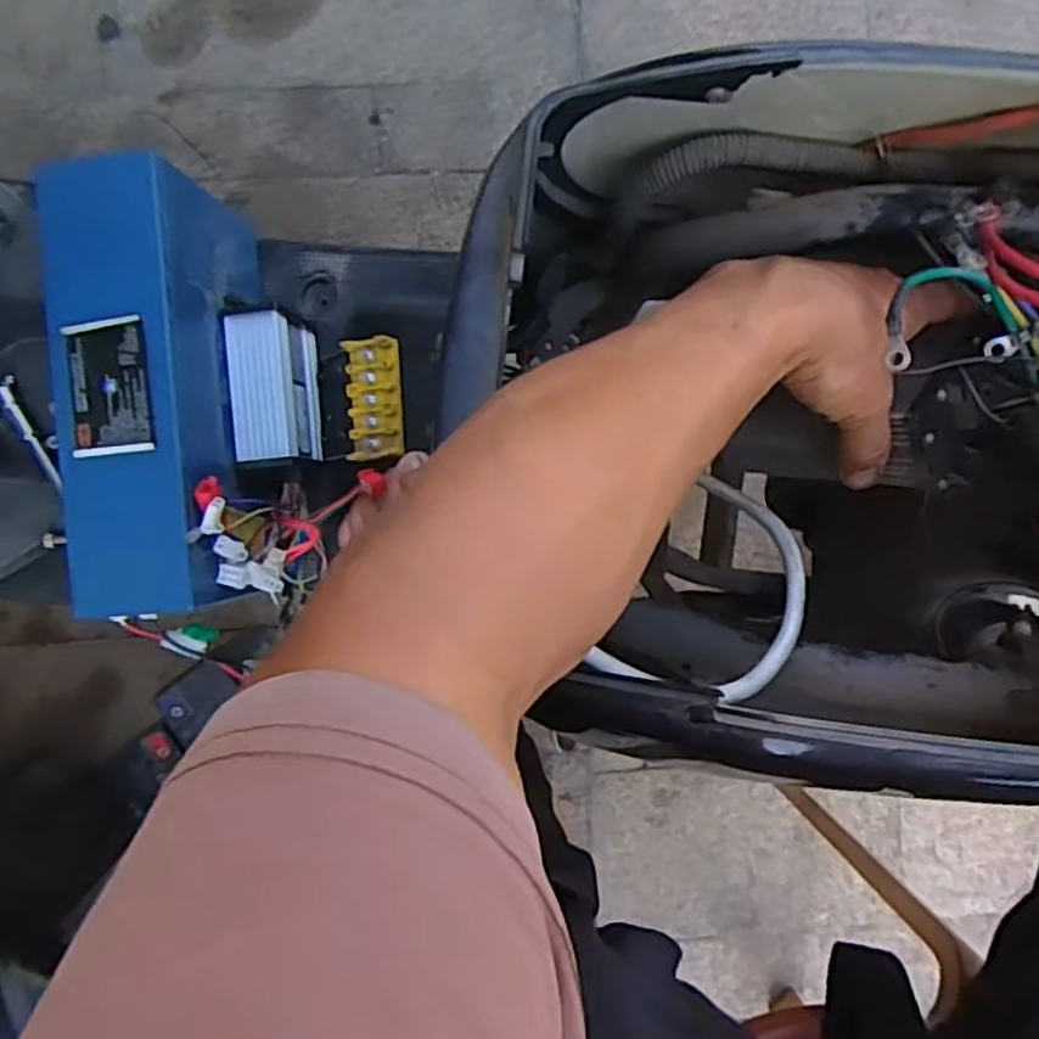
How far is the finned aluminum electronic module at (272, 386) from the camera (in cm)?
56.9
